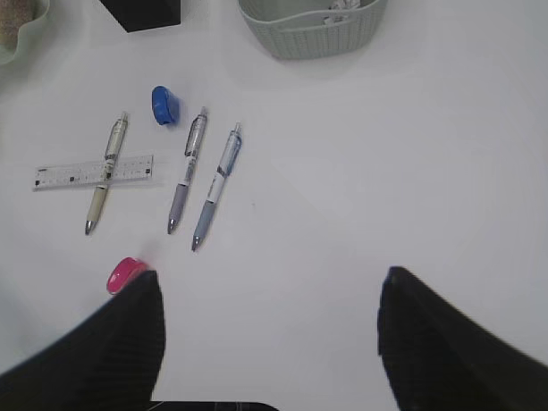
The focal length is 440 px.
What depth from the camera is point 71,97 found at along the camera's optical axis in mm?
545

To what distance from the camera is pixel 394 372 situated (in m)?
0.110

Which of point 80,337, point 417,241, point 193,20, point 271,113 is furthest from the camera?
point 193,20

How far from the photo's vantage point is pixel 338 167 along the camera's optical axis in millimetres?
465

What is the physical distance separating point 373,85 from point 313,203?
5.75 inches

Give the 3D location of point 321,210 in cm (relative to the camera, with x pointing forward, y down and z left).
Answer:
(45.9, 0.5, -5.0)

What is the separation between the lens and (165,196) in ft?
1.623

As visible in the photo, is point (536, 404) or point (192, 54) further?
point (192, 54)

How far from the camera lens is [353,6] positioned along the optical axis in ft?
1.553

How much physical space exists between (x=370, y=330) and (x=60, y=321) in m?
0.331

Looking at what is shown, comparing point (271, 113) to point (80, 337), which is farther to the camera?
point (271, 113)

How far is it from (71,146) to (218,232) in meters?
0.217

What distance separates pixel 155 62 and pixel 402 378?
1.679 feet

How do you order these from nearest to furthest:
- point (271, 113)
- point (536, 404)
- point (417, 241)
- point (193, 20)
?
point (536, 404) → point (417, 241) → point (271, 113) → point (193, 20)

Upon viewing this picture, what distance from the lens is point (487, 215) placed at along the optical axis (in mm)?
428

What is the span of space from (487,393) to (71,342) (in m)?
0.072

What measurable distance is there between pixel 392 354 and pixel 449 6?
18.75 inches

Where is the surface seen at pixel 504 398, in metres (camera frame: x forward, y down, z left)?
(0.065, 0.028, -0.033)

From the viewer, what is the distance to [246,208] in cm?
47.5

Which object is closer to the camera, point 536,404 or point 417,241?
point 536,404

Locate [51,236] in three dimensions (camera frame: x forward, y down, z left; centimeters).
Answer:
(51.0, 3.5, 25.6)

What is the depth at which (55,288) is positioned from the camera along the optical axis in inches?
19.55

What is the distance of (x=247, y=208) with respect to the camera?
475mm
